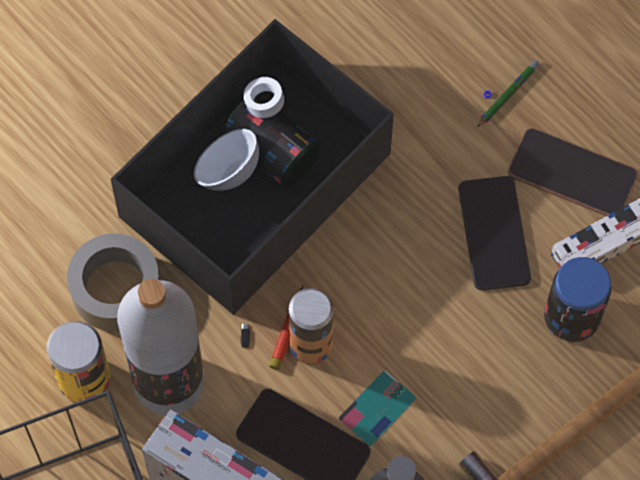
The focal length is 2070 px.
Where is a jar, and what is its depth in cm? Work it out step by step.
Pixel: (577, 299)
Edge pixels: (550, 290), (605, 308)
Size in the image = √((605 − 550)² + (308 − 290)²) = 58 px
True size ≈ 7.1 cm
Depth = focal length × true size / size in the image = 2070 × 7.1 / 58 = 253.4 cm
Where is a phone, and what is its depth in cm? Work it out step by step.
Pixel: (572, 172)
Edge pixels: (516, 150), (629, 195)
Size in the image = √((629 − 516)² + (195 − 150)²) = 122 px
True size ≈ 15.6 cm
Depth = focal length × true size / size in the image = 2070 × 15.6 / 122 = 264.7 cm
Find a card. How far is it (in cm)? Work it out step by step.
Pixel: (377, 408)
Edge pixels: (354, 432), (400, 383)
Size in the image = √((400 − 354)² + (432 − 383)²) = 67 px
True size ≈ 8.5 cm
Depth = focal length × true size / size in the image = 2070 × 8.5 / 67 = 262.6 cm
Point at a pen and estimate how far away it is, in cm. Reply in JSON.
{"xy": [509, 92], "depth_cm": 270.8}
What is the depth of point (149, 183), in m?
2.645
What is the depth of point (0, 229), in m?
2.643
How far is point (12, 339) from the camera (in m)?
2.586
